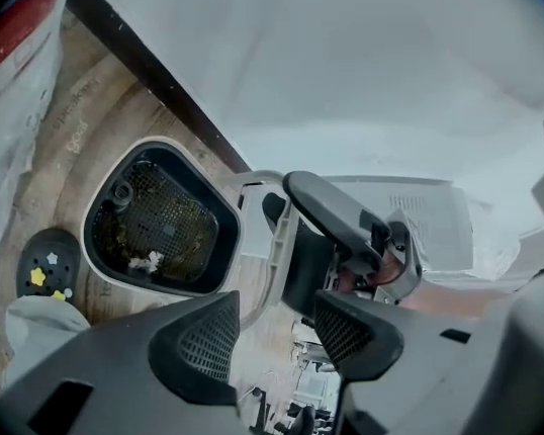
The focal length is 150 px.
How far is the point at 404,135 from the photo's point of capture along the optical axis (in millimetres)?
260

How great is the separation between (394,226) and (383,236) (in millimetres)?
15

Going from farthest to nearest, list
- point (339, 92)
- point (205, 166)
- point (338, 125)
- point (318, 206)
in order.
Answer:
point (205, 166), point (338, 125), point (339, 92), point (318, 206)

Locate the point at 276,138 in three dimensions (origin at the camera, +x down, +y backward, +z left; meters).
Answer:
(-0.209, -0.376, -0.011)

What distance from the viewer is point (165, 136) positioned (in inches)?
11.96

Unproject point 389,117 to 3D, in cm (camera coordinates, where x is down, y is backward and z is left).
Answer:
(-21.1, -23.8, -24.5)

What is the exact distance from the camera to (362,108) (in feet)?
0.80

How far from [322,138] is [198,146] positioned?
0.34m

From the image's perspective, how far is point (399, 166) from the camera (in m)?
0.35

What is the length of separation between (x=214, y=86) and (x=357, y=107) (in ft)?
0.96

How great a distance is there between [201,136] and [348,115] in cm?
38.0

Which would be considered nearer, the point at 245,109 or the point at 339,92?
the point at 339,92

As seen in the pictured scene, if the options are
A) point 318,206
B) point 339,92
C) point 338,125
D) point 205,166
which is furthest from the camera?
point 205,166

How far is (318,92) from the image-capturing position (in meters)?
0.24

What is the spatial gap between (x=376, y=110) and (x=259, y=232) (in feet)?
1.54

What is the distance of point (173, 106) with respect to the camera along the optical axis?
0.29 meters

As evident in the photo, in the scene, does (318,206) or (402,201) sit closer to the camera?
(318,206)

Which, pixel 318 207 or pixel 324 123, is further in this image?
pixel 324 123

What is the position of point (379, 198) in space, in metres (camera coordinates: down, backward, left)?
(-0.059, -0.410, -0.331)

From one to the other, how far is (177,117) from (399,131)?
21.18 inches

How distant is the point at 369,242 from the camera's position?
10.7 centimetres

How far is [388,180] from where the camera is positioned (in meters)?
0.41

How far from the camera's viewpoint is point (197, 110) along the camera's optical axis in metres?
0.30
